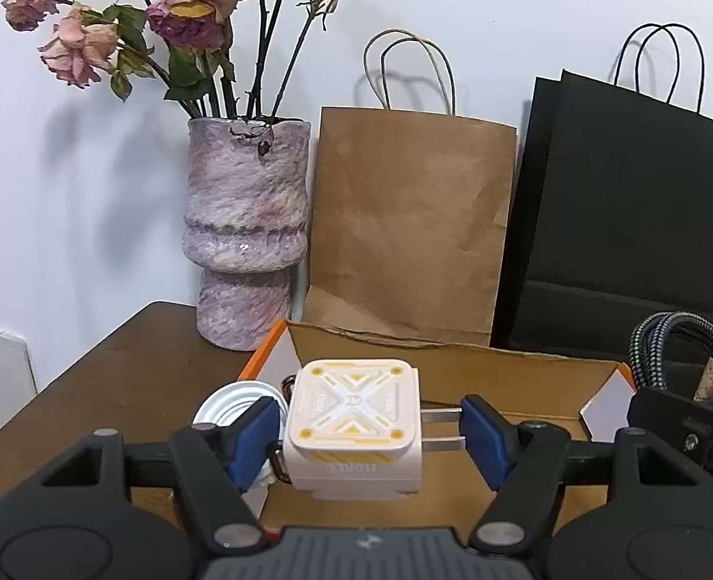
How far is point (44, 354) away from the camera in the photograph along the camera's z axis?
2.226 ft

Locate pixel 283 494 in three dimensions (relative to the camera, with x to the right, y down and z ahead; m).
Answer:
(-0.052, 0.143, 0.290)

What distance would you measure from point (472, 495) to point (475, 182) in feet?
0.945

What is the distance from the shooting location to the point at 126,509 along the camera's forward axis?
5.9 centimetres

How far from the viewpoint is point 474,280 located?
0.445m

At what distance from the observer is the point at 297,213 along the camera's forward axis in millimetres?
439

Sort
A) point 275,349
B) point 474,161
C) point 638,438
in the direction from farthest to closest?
1. point 474,161
2. point 275,349
3. point 638,438

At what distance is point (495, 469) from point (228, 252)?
0.356 meters

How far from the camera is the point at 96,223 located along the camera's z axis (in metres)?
0.570

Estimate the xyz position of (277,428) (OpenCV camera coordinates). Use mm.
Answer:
(-25, 43, 135)

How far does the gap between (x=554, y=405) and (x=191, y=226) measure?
0.398m

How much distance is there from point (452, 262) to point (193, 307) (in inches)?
13.07

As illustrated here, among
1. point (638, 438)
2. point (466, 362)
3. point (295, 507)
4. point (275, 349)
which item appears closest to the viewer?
point (638, 438)

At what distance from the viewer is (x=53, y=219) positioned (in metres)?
0.579

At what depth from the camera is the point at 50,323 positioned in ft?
2.128

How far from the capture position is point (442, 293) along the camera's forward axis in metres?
0.450

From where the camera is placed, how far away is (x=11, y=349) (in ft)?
2.233

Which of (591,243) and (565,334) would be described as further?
(565,334)

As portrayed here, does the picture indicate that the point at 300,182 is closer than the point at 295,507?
No

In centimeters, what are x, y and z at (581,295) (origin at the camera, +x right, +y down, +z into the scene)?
(21.6, 0.5, 39.4)

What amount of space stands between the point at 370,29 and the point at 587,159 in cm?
27.1

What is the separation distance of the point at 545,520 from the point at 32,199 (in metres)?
0.772
